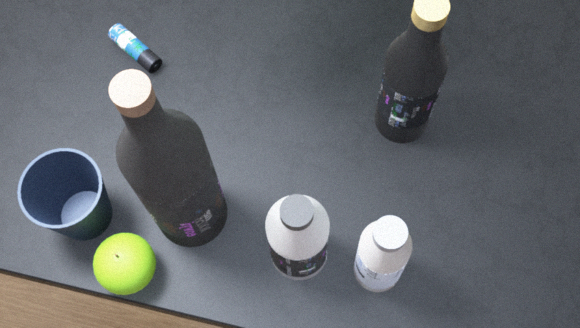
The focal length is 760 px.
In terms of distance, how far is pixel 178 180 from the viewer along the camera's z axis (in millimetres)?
626

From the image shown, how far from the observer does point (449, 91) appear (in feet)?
2.821

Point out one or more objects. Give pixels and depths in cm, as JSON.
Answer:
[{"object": "bottle", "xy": [167, 163], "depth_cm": 61.0}, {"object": "battery", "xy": [135, 48], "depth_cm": 86.7}, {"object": "cup", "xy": [66, 194], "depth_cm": 81.3}]

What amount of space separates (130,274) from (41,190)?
0.428 feet

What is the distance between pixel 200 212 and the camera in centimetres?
71.5

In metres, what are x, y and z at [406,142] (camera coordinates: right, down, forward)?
(0.129, -0.024, 0.837)

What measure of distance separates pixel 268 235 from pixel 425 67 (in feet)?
0.689

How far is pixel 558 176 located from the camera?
2.692 feet

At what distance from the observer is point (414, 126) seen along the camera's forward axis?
0.798 metres

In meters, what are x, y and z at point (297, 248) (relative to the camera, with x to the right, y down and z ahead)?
(0.006, 0.076, 0.684)

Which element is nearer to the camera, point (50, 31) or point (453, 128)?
point (453, 128)

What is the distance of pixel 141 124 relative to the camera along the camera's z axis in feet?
1.835

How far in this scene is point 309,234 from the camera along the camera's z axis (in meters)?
0.677

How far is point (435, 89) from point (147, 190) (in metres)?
0.290

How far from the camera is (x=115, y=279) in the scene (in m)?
0.742

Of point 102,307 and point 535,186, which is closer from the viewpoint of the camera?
point 535,186

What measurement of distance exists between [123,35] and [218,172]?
0.651 feet
